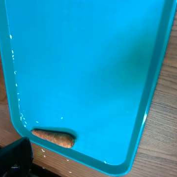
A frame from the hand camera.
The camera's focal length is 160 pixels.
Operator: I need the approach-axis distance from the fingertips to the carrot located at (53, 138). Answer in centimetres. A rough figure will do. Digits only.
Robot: 20
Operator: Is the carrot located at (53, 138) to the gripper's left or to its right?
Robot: left
